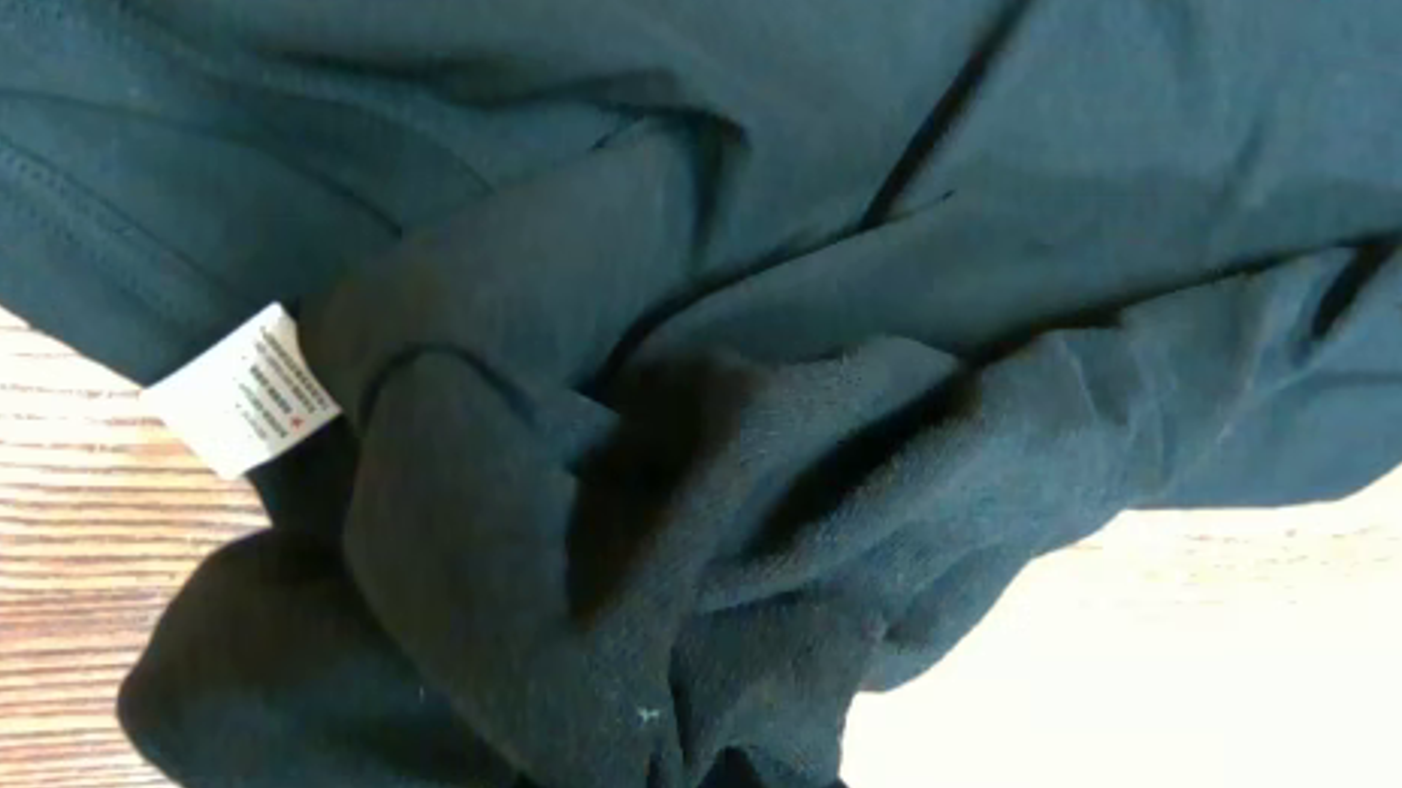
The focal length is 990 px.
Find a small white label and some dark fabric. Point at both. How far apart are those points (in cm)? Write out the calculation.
Small white label: pixel (243, 403), depth ≈ 19.6 cm
Dark fabric: pixel (862, 218), depth ≈ 22.7 cm
Gap in the image plane ≈ 13.7 cm
Depth gap = 22.7 - 19.6 = 3.1 cm
Distance = sqrt(gap in the image plane^2 + depth gap^2) = sqrt(13.7^2 + 3.1^2) = 14.0 cm
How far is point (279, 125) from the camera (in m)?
0.188
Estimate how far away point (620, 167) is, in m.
0.203
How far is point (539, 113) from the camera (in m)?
0.199
